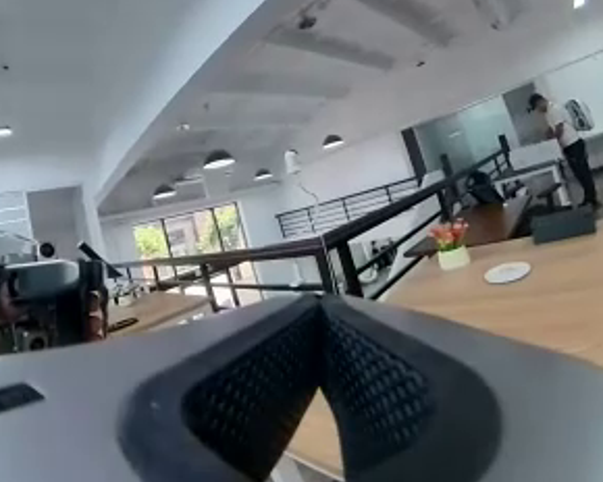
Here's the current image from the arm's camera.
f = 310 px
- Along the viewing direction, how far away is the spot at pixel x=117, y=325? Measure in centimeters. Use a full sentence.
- The spot at pixel x=117, y=325 lies at roughly 186.3 centimeters from the camera.
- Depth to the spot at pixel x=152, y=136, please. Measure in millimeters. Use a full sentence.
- Looking through the camera, the spot at pixel x=152, y=136 is about 2757 millimeters away.
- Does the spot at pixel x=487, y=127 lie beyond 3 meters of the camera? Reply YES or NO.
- YES
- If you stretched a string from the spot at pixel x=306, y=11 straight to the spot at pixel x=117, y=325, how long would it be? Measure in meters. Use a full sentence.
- Going straight from the spot at pixel x=306, y=11 to the spot at pixel x=117, y=325 covers 3.126 meters.
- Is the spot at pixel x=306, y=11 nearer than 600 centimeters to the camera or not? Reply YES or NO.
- YES
